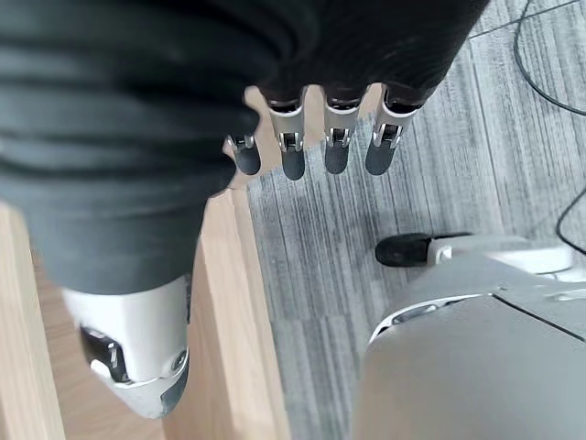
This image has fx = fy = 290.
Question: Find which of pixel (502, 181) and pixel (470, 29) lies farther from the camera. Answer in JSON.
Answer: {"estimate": "pixel (502, 181)"}

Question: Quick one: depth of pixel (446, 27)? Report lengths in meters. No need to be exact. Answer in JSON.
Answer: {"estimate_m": 0.06}

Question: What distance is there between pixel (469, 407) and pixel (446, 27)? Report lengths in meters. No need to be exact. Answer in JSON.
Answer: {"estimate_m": 0.10}

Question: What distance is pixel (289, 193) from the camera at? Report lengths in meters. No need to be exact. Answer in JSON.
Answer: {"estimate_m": 0.69}

